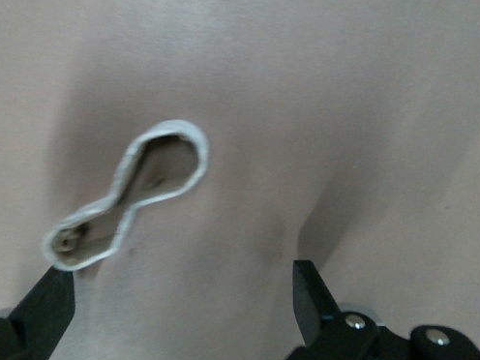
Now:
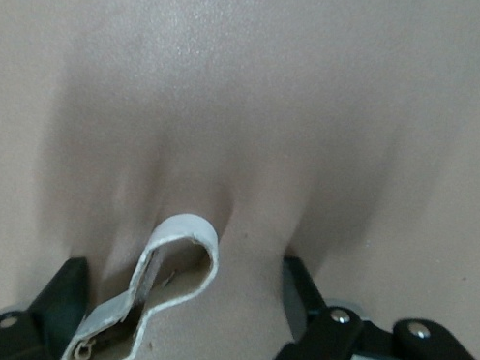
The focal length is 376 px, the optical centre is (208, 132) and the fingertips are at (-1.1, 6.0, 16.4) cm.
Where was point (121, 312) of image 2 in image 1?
[105, 204]
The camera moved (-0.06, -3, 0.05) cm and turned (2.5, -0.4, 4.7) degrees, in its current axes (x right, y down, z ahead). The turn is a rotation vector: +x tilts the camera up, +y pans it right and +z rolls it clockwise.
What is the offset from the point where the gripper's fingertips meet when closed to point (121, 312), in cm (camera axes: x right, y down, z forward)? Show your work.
In image 1: (105, 204)
Lens distortion: small
Without the rotation = (105, 204) rotated by (-2.5, 0.4, -4.7) degrees = (114, 229)
Parallax in y = 229 - 312 = -83 px
Pixels from centre = 229 - 132 = 97 px
Depth = (focal length · move down - pixels from centre · move ahead) / parallax = (376 · (-3) - 97 · 0.05) / (-83) = (-1128 - 4.85) / (-83) = -1132.85 / (-83) = 13.6 cm
Right of the camera = (x - centre x) · depth / focal length = (121 - 208) · 13.6 / 376 = -3.1 cm
Down from the camera = (y - centre y) · depth / focal length = (312 - 132) · 13.6 / 376 = 6.5 cm
Offset = (right, down, depth) - fingertips = (-3.1, 6.5, 13.6) - (-1.1, 6.0, 16.4) = (-2.0, 0.5, -2.8) cm
Between the fingers? maybe
